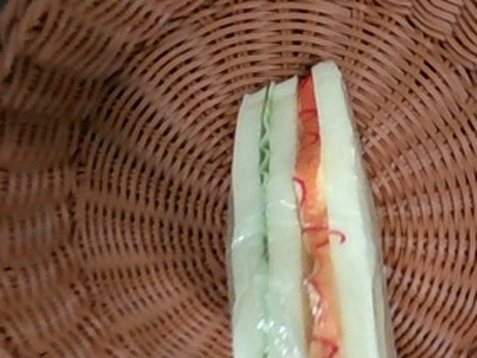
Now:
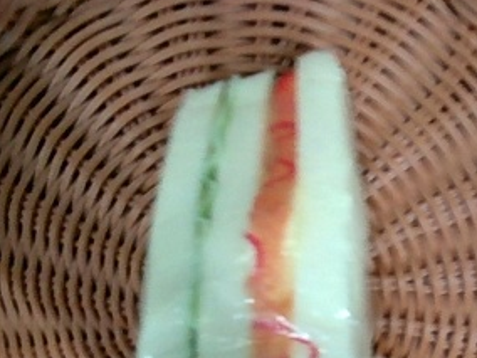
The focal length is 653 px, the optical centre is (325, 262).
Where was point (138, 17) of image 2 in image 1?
[203, 44]
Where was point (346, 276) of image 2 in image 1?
[357, 197]
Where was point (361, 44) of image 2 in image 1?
[352, 52]
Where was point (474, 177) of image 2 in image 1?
[434, 135]
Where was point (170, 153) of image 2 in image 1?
[236, 134]
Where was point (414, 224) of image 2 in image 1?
[395, 170]
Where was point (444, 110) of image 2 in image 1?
[410, 91]
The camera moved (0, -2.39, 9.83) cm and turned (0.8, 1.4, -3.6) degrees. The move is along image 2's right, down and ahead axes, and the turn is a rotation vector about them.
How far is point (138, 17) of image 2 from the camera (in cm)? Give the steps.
Same point in image 1: (203, 44)
Lens distortion: small
Corrected for the turn = (203, 44) rotated by (-0.8, -1.4, 3.6) degrees = (201, 45)
Parallax in x = 201 - 138 = 63 px
Pixels from centre = 201 - 325 = -124 px
Depth = (focal length * move right - pixels from centre * move ahead) / parallax = (653 * 0 - (-124) * 9.83) / 63 = (0 - (-1218.92)) / 63 = 1218.92 / 63 = 19.3 cm
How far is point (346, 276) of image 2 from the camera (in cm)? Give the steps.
Same point in image 1: (357, 197)
Lens distortion: small
Corrected for the turn = (357, 197) rotated by (-0.8, -1.4, 3.6) degrees = (345, 208)
Parallax in y = 208 - 276 = -68 px
Pixels from centre = 208 - 262 = -54 px
Depth = (focal length * move down - pixels from centre * move ahead) / parallax = (653 * (-2.39) - (-54) * 9.83) / (-68) = (-1560.67 - (-530.82)) / (-68) = -1029.85 / (-68) = 15.1 cm
